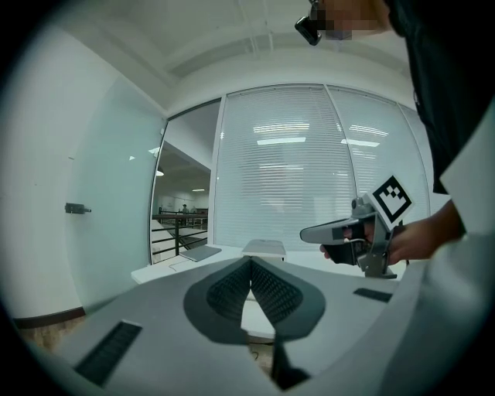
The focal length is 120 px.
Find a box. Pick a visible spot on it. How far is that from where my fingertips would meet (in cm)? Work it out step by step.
Where the fingertips would meet: at (255, 251), depth ≈ 11.0 cm
Box: at (264, 248), depth ≈ 53.8 cm
Forward = object depth - fingertip depth = 53.8 - 11.0 = 42.8 cm
Right of the fingertips ≈ 7.6 cm
Down from the fingertips ≈ 19.4 cm
Distance = sqrt(forward^2 + right^2 + down^2) = sqrt(42.8^2 + 7.6^2 + 19.4^2) = 47.6 cm
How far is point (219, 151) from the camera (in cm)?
95.8
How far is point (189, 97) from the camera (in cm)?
119.4
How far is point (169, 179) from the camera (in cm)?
307.4
